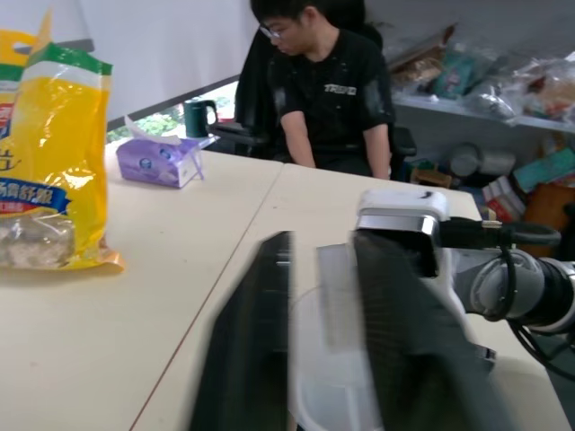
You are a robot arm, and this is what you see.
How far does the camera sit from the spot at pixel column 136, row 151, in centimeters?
62.6 centimeters
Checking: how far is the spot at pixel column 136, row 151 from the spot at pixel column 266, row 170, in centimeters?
25.3 centimeters
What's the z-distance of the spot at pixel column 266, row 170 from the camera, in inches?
29.1 inches
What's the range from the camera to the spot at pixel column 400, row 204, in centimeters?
18.1 centimeters
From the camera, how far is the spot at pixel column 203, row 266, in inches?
18.5 inches
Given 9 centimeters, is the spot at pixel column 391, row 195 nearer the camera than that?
no
